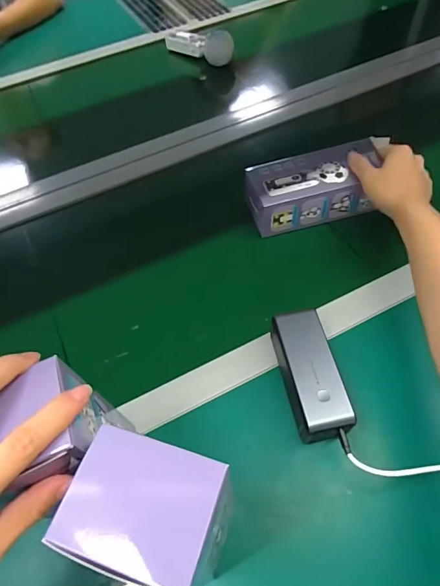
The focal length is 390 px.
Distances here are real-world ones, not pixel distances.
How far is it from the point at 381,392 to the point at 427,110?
1708 mm

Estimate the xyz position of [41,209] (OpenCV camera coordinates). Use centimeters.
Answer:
(-30.5, -14.3, 65.9)

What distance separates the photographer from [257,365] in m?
0.45

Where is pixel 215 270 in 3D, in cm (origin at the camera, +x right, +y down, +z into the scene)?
(-0.6, -3.3, 54.8)

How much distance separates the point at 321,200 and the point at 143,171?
350 mm

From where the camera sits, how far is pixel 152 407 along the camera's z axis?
419 millimetres

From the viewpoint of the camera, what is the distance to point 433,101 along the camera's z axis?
168.2cm

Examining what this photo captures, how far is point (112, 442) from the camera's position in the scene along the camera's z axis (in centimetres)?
22.4

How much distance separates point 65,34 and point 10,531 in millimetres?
1174

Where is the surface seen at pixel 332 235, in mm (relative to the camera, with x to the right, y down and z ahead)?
(163, -82, 557)

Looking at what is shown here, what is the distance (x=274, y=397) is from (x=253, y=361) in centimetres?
4.7

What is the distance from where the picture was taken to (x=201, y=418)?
418 millimetres

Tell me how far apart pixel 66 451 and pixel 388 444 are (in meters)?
0.37

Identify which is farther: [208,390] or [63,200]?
[63,200]

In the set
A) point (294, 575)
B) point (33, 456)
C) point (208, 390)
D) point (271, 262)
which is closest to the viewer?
point (33, 456)

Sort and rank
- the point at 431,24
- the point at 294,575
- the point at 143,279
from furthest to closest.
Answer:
the point at 431,24 → the point at 143,279 → the point at 294,575

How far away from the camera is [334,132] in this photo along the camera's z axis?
151.3cm

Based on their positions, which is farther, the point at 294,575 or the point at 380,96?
the point at 380,96

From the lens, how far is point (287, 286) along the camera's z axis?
1.818 feet

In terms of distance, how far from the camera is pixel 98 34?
40.06 inches

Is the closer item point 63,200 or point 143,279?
point 143,279

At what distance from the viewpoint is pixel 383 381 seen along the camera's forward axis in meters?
0.46

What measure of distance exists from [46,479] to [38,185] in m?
0.57
